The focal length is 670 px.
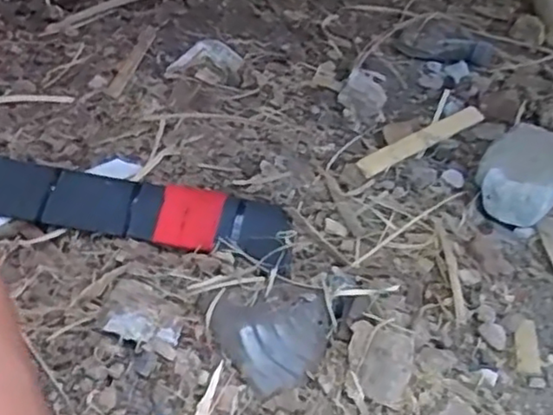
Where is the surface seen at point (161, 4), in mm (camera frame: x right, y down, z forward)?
(-155, -272, 906)

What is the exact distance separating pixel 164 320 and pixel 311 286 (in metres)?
0.114

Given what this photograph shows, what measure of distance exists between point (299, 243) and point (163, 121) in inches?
8.83

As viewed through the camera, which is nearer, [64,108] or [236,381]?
[236,381]

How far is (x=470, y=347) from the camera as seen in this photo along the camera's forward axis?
51.3 cm

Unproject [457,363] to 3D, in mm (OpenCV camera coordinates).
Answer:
(135, 116, 500)

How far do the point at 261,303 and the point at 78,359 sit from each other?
13.7cm

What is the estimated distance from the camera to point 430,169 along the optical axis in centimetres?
68.3

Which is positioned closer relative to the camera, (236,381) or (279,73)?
(236,381)

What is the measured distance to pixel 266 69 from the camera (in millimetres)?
805

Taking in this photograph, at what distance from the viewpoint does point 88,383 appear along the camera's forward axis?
0.468m

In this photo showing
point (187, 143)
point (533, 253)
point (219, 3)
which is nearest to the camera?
point (533, 253)

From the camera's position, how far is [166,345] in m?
0.477

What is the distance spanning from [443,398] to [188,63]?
516 mm

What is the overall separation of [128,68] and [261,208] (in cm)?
31.8

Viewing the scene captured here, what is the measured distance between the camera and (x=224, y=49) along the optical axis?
0.828m

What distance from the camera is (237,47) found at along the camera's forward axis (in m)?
0.833

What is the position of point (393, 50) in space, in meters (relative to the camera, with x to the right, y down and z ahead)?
(0.149, -0.200, 0.855)

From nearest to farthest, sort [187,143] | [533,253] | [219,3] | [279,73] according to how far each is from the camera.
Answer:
1. [533,253]
2. [187,143]
3. [279,73]
4. [219,3]

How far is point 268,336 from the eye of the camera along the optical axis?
1.609 feet

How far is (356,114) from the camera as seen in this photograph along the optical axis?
749 mm

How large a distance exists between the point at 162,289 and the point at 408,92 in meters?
0.426

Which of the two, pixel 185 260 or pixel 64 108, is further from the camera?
pixel 64 108
